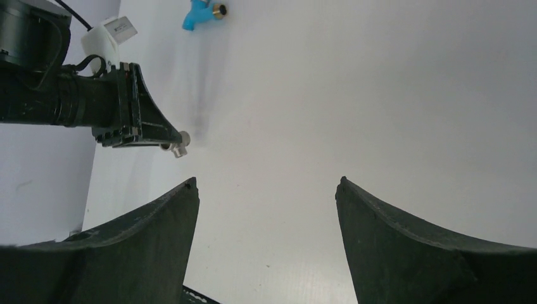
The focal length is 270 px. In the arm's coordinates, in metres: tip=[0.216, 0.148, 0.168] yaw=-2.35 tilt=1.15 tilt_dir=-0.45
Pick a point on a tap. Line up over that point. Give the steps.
Tap: at (204, 12)
Where the gripper would land: (365, 187)
Gap right in the picture ~ -0.256 m
Gap up in the picture ~ 0.305 m
Picture right, in the arm's axes = (cos(yaw), sin(yaw)) = (cos(-2.35), sin(-2.35)) = (-0.703, -0.711)
Picture up, in the arm's axes = (-sin(yaw), cos(yaw)) = (0.711, -0.703)
Move = gap right * picture right + gap up * picture up = -0.256 * (-0.703, -0.711) + 0.305 * (0.711, -0.703) = (0.397, -0.032) m
Goal = tip + move = (0.216, 0.148) + (0.397, -0.032) = (0.613, 0.116) m
Length of the move = sqrt(0.397**2 + (-0.032)**2) = 0.398 m
Lined up to begin with (within 0.02 m)? 0.398 >= 0.02, so no
